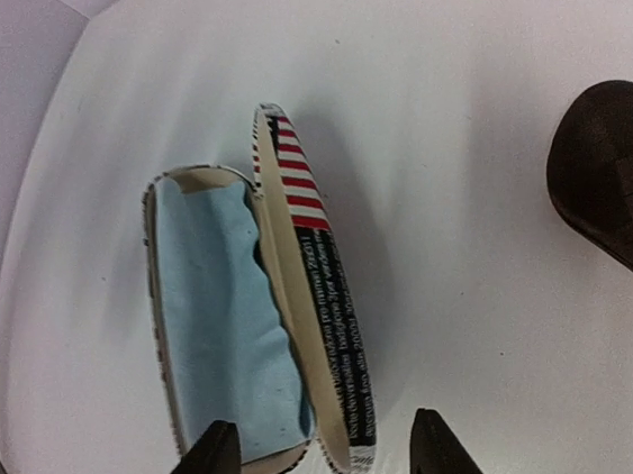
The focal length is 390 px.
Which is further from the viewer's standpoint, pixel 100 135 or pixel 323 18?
pixel 100 135

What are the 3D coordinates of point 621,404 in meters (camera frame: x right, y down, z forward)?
(0.116, 0.064, 0.106)

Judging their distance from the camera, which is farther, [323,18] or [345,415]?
[323,18]

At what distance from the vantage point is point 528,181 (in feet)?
0.475

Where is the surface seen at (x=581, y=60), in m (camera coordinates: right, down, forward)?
(0.125, -0.084, 0.140)

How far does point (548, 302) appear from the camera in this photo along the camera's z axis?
13.1 centimetres

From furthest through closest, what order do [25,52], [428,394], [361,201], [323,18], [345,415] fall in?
[25,52], [323,18], [361,201], [428,394], [345,415]

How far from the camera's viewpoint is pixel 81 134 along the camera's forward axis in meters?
0.372

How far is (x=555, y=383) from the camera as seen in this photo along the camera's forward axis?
12.2cm

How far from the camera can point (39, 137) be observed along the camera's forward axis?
18.41 inches

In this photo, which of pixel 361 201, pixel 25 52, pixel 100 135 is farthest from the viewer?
pixel 25 52

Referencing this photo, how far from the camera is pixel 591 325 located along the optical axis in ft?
0.394

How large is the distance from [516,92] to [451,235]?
0.075 m

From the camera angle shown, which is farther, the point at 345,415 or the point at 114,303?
the point at 114,303

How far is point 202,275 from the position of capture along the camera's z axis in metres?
0.178

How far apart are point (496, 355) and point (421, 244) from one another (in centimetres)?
5.7

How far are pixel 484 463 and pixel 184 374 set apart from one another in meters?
0.131

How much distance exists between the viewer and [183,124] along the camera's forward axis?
26.9 centimetres

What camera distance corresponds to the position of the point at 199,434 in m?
0.145

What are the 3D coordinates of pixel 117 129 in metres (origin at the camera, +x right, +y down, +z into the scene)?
(-0.188, -0.102, 0.324)

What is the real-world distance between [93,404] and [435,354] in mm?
266

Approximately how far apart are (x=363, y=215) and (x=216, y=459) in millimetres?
130

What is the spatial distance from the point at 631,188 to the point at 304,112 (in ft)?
0.553
